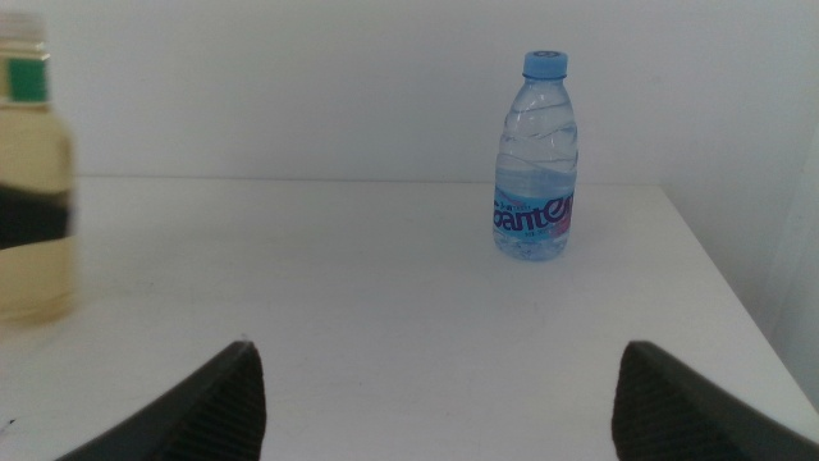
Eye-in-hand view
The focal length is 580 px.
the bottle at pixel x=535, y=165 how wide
2.3 inches
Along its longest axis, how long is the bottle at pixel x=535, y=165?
6.5 inches
